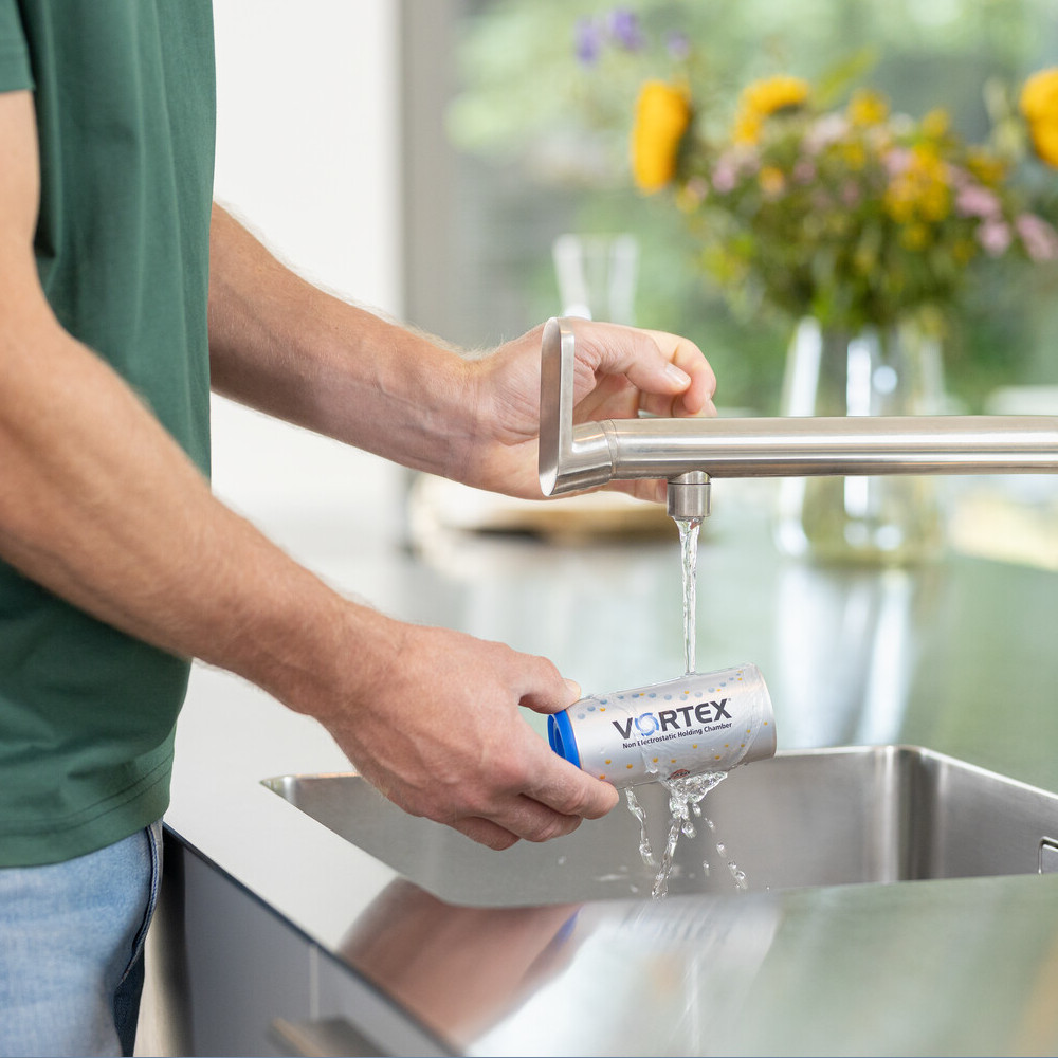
**Question:** What's the depth of the inhaler spacer located at x=668, y=728 in this frame? [mm]
**Answer:** 1143

**Question:** What is the distance between the camera and the surface at x=792, y=112? [mm]
**Answer:** 2032

**Question:** How far is the glass vase located at x=861, y=499 from me, looking through this camera? [mm]
**Answer:** 2012

**Question:** Please report the distance between the lens and the surface at x=448, y=809. [mm]
**Answer:** 1115

